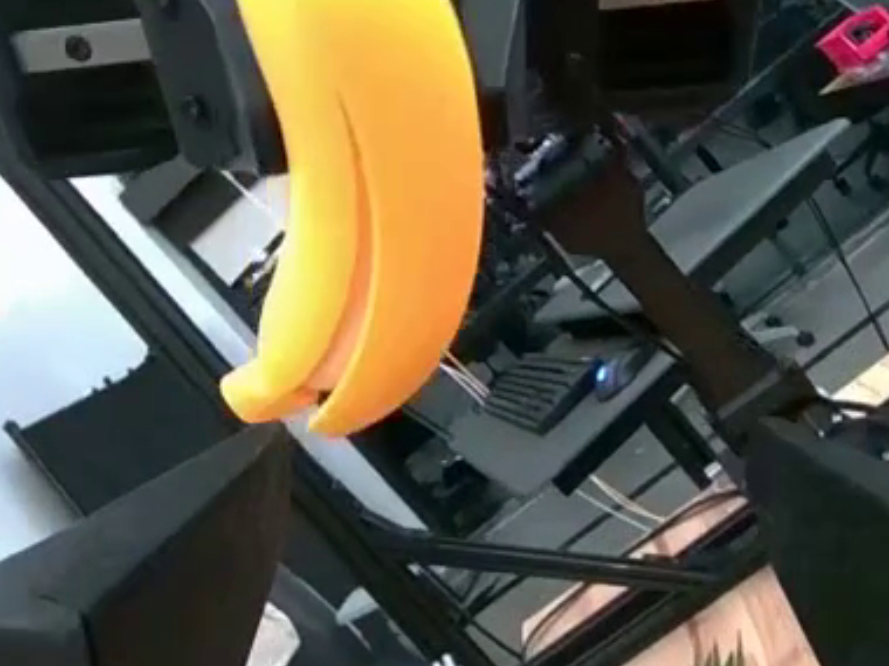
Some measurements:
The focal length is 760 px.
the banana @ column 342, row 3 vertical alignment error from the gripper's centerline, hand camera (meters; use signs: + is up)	0.059
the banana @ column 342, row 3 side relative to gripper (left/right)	left
